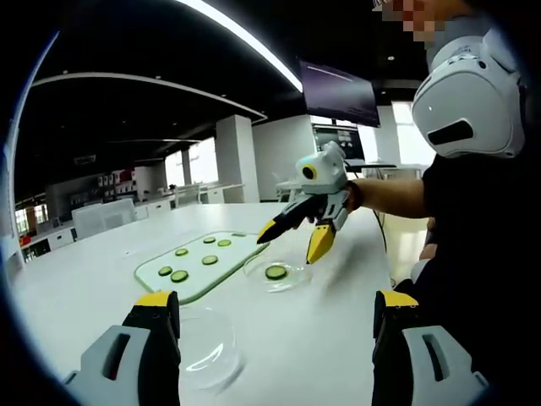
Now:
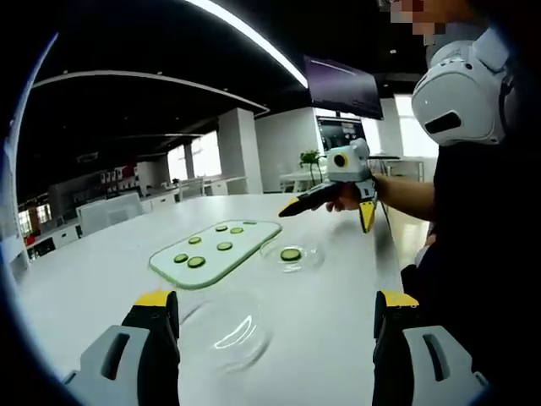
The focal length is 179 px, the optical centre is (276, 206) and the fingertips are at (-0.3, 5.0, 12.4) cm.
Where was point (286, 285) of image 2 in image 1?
[270, 306]
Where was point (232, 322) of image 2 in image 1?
[210, 344]
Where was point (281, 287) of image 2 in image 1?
[262, 308]
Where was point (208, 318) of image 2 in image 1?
[187, 338]
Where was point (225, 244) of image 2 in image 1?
[210, 257]
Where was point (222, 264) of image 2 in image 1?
[205, 280]
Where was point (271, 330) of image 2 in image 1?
[248, 355]
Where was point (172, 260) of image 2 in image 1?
[157, 272]
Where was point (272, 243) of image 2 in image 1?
[257, 259]
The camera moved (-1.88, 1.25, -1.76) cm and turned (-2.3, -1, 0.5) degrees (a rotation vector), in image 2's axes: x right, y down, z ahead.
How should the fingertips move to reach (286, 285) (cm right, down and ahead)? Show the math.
In image 1: (270, 306)
Lens distortion: too large to triangulate
Estimated depth ≈ 21.6 cm
Right of the camera ≈ 1.4 cm
Down from the camera ≈ 10.3 cm
From the fingertips = (right, down, depth) - fingertips = (1.4, 10.3, 21.6) - (-0.3, 5.0, 12.4) = (1.7, 5.3, 9.2) cm
Between the fingers? no
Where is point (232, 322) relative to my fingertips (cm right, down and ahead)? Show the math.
In image 1: (210, 344)
Lens distortion: too large to triangulate
Estimated depth ≈ 15.7 cm
Right of the camera ≈ -4.6 cm
Down from the camera ≈ 12.4 cm
From the fingertips = (right, down, depth) - fingertips = (-4.6, 12.4, 15.7) - (-0.3, 5.0, 12.4) = (-4.3, 7.4, 3.3) cm
Between the fingers? no
